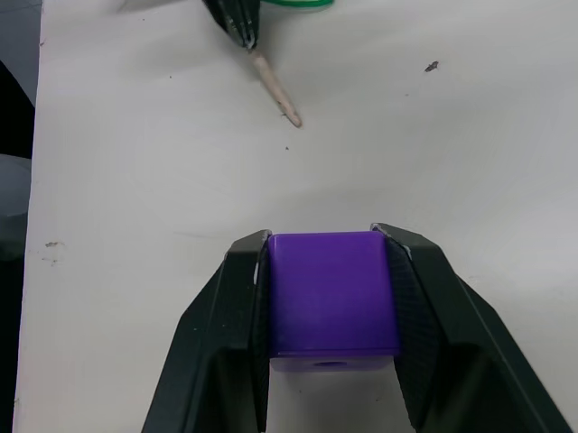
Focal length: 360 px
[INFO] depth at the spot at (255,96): 14.1 cm
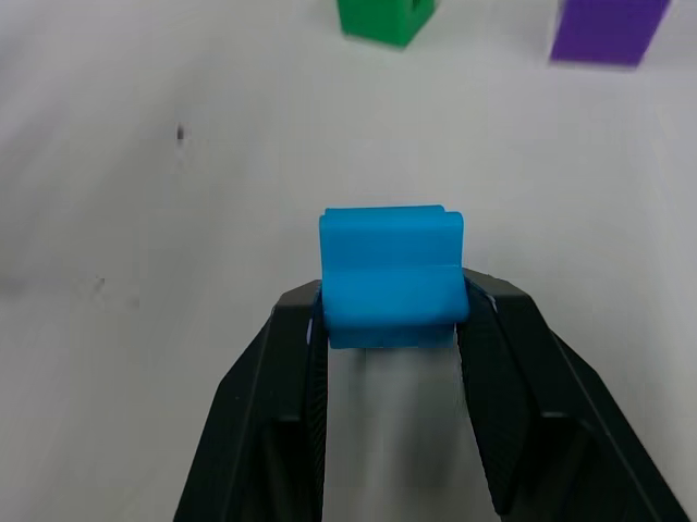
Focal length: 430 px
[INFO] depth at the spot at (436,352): 10.2 cm
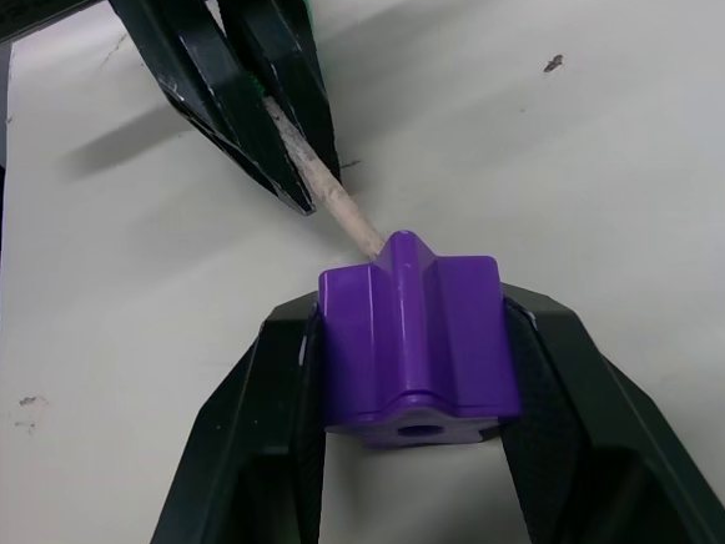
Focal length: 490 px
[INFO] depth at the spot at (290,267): 11.5 cm
